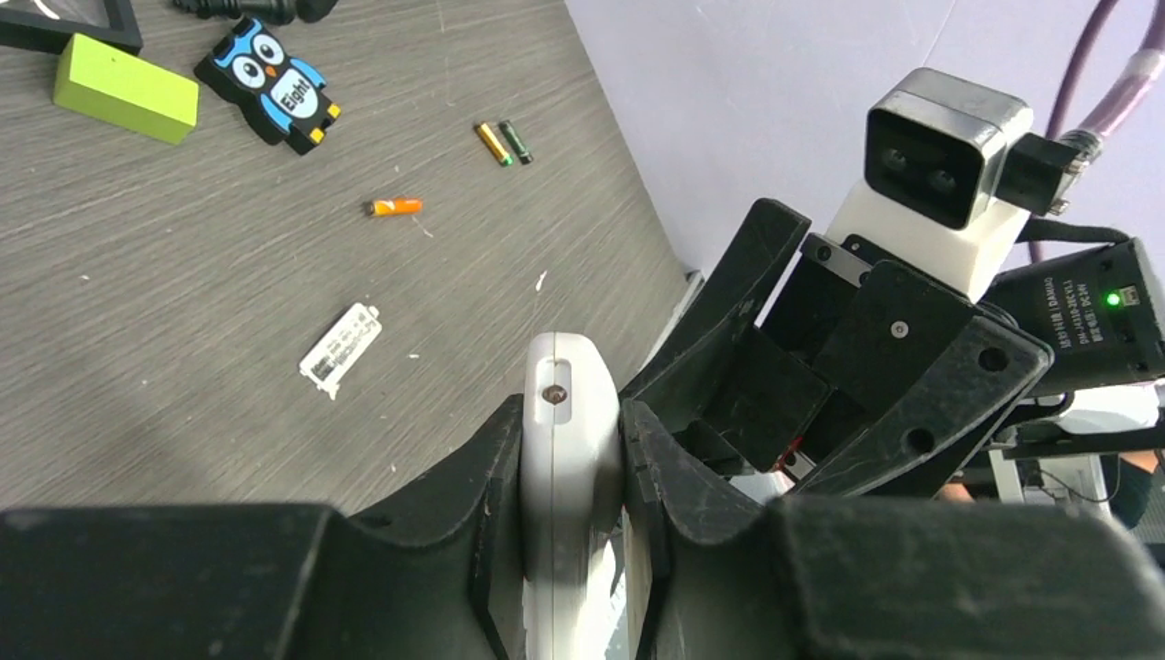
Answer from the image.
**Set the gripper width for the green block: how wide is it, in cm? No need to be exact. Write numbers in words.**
three centimetres

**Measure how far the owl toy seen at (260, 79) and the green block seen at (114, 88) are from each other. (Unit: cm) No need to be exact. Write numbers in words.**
eight centimetres

